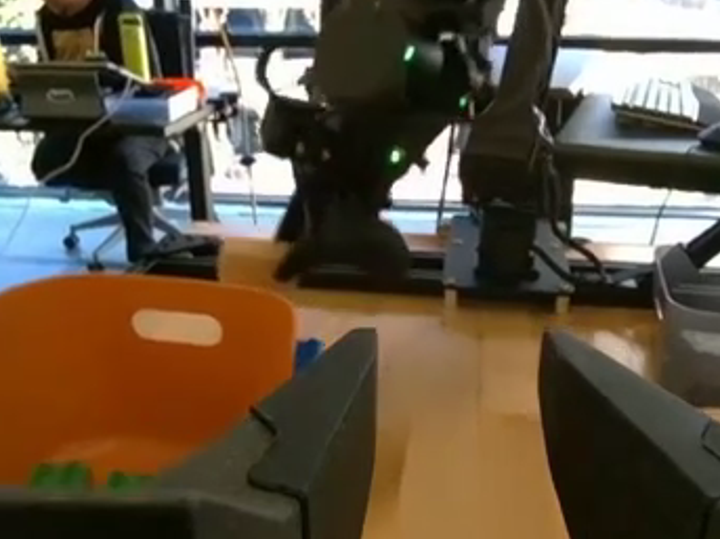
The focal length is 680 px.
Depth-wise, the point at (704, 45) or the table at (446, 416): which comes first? The table at (446, 416).
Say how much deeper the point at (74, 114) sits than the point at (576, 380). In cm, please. 177.9cm.
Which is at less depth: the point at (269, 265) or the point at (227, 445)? The point at (227, 445).
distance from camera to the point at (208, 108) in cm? 212.5cm.
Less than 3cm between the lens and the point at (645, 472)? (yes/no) No.
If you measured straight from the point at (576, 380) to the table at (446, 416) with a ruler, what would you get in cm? 41.2cm.
